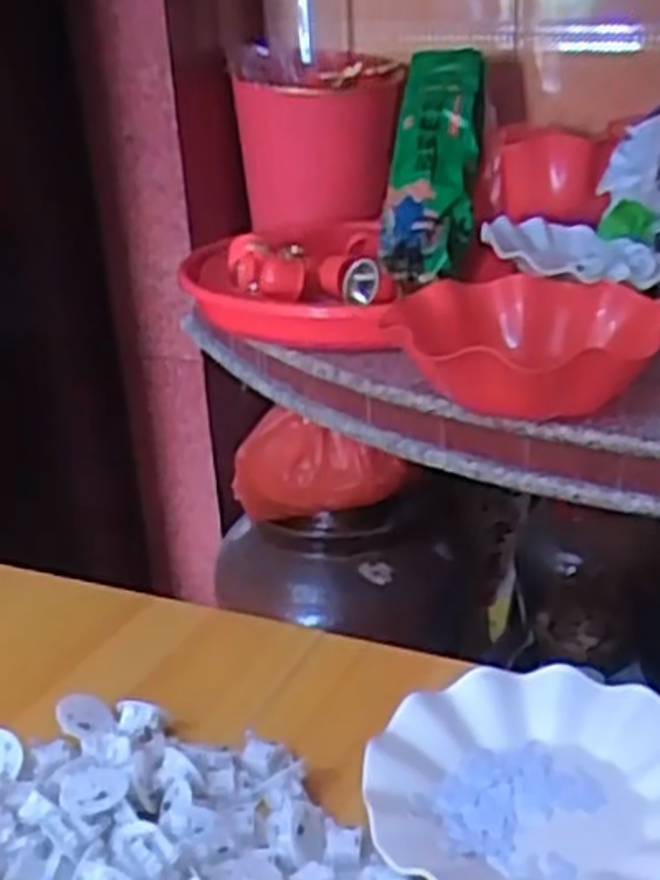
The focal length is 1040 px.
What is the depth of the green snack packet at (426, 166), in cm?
107.1
